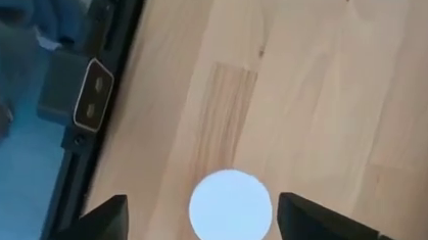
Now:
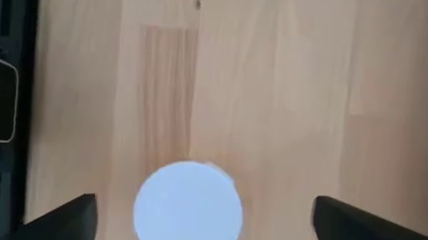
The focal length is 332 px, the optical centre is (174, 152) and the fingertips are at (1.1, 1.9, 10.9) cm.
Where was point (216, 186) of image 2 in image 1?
[256, 192]
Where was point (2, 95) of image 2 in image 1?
[101, 95]
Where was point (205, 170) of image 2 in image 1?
[250, 178]
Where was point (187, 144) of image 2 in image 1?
[231, 161]
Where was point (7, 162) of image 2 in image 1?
[88, 147]
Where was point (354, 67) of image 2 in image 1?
[381, 126]
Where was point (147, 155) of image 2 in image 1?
[197, 164]
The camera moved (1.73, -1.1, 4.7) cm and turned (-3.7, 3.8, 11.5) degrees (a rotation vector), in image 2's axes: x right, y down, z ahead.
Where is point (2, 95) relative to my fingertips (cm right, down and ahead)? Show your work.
Match in image 1: (101, 95)
Lens distortion: small
Without the rotation = (101, 95) rotated by (3.7, -3.8, -11.5) degrees = (64, 90)
Parallax in x = 64 - 2 = 62 px
Pixels from centre = 64 - 174 = -110 px
Depth = (focal length · move right - pixels from centre · move ahead) / parallax = (332 · 1.73 - (-110) · 4.7) / 62 = (574.36 - (-517)) / 62 = 1091.36 / 62 = 17.6 cm
Right of the camera = (x - centre x) · depth / focal length = (2 - 174) · 17.6 / 332 = -9.1 cm
Down from the camera = (y - centre y) · depth / focal length = (95 - 152) · 17.6 / 332 = -3.0 cm
Offset = (right, down, depth) - fingertips = (-9.1, -3.0, 17.6) - (1.1, 1.9, 10.9) = (-10.2, -4.9, 6.7) cm
Between the fingers? no
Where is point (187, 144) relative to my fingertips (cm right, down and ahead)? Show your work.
Match in image 1: (231, 161)
Lens distortion: small
Without the rotation = (231, 161) rotated by (3.7, -3.8, -11.5) degrees = (207, 130)
Parallax in x = 207 - 187 = 20 px
Pixels from centre = 207 - 174 = 33 px
Depth = (focal length · move right - pixels from centre · move ahead) / parallax = (332 · 1.73 - 33 · 4.7) / 20 = (574.36 - 155.1) / 20 = 419.26 / 20 = 21.0 cm
Right of the camera = (x - centre x) · depth / focal length = (187 - 174) · 21.0 / 332 = 0.8 cm
Down from the camera = (y - centre y) · depth / focal length = (144 - 152) · 21.0 / 332 = -0.5 cm
Offset = (right, down, depth) - fingertips = (0.8, -0.5, 21.0) - (1.1, 1.9, 10.9) = (-0.3, -2.4, 10.1) cm
Between the fingers? no
